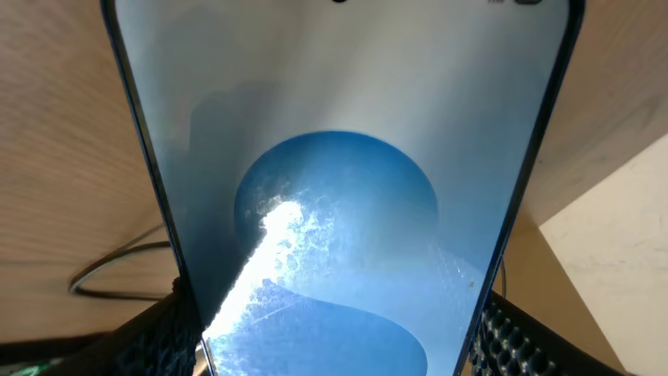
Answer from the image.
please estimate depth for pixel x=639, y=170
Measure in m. 0.50 meters.
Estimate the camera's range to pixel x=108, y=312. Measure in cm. 34 centimeters.
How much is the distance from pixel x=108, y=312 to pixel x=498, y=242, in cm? 39 centimeters.
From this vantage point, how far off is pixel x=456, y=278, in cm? 8 centimeters.
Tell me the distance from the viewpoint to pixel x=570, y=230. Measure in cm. 74 centimeters.
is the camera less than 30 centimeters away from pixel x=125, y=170 Yes.
